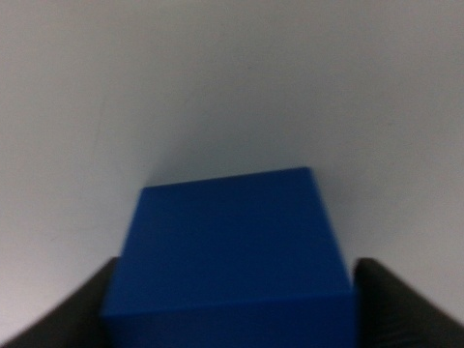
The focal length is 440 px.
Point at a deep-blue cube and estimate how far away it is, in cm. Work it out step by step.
Location: (231, 280)
Opposite edges: (121, 258), (340, 258)
Size in the image = 340 - 121 = 219 px
Real size: about 4.7 cm
Distance from the camera = focal length * real size / size in the image = 440 * 4.7 / 219 = 9.4 cm
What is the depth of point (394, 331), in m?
0.09
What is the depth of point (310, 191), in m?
0.11
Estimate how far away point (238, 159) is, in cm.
12.5
